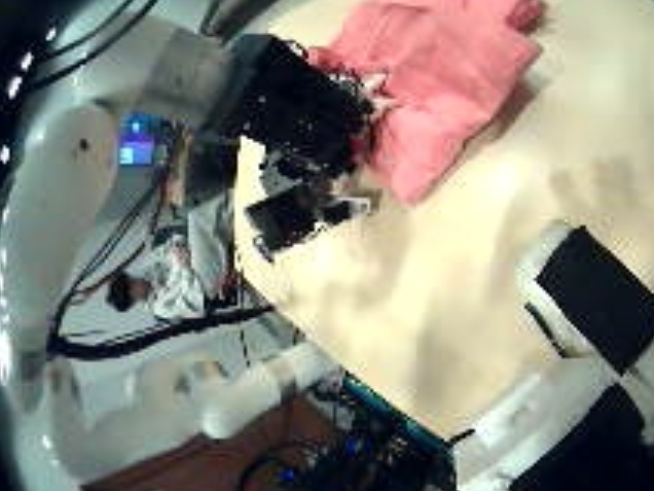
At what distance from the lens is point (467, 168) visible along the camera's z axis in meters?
0.23

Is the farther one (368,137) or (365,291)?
(365,291)

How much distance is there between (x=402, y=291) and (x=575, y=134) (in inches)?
11.30

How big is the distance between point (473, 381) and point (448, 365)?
41 millimetres

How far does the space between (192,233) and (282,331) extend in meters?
1.29

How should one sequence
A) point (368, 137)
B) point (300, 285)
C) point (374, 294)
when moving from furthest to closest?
point (300, 285)
point (374, 294)
point (368, 137)

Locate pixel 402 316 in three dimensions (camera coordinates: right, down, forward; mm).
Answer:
(107, 102, 313)

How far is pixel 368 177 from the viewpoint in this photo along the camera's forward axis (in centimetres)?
33.6

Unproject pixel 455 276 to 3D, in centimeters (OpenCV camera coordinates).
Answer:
(15.3, 3.5, 24.9)

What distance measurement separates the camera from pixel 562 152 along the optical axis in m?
0.15

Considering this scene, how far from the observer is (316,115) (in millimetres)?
197

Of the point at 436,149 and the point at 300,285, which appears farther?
the point at 300,285

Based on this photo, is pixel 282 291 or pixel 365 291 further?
pixel 282 291

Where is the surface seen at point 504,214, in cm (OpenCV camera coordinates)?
(18.4, -4.0, 20.1)

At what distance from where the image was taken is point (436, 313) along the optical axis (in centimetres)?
27.1

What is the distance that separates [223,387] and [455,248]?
1.469 feet

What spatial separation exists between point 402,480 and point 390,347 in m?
0.45

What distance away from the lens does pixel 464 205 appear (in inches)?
9.23

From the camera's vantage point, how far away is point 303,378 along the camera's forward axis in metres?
0.44

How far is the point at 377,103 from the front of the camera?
26.4cm

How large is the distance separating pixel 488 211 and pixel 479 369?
7.87 inches

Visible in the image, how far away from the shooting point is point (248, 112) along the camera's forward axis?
17.0 centimetres

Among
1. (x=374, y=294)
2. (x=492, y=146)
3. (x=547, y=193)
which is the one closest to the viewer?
(x=547, y=193)
